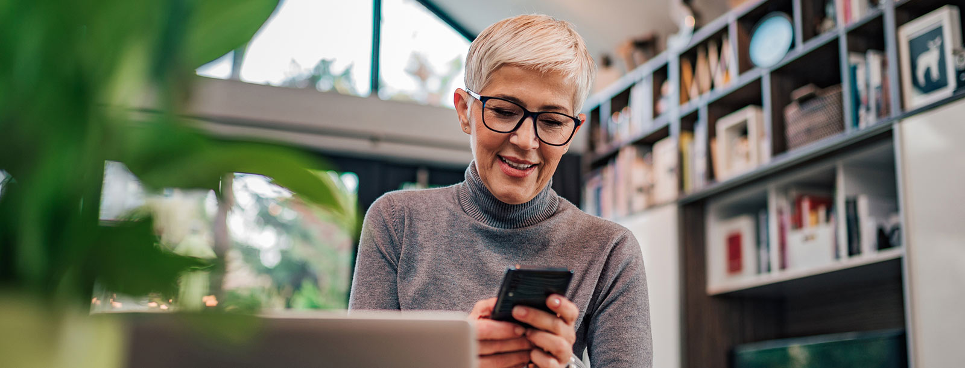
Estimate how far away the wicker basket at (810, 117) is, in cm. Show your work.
Edges: (809, 84), (809, 143)
Physical span ≈ 20.9 cm
Span in the image = 143 − 84 = 59 px
Focal length ≈ 770 px
Distance from the camera = focal length × physical span ÷ span in the image = 770 × 20.9 ÷ 59 = 272.8 cm
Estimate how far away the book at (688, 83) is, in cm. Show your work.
Edges: (687, 57), (687, 102)
Physical span ≈ 20.7 cm
Span in the image = 102 − 57 = 45 px
Distance from the camera = focal length × physical span ÷ span in the image = 770 × 20.7 ÷ 45 = 354.2 cm
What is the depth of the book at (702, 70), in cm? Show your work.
Edges: (700, 46), (704, 93)
Physical span ≈ 21.2 cm
Span in the image = √((704 − 700)² + (93 − 46)²) = 47 px
Distance from the camera = focal length × physical span ÷ span in the image = 770 × 21.2 ÷ 47 = 347.3 cm
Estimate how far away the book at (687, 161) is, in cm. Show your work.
Edges: (686, 130), (684, 193)
Physical span ≈ 28.0 cm
Span in the image = √((686 − 684)² + (193 − 130)²) = 63 px
Distance from the camera = focal length × physical span ÷ span in the image = 770 × 28.0 ÷ 63 = 342.2 cm
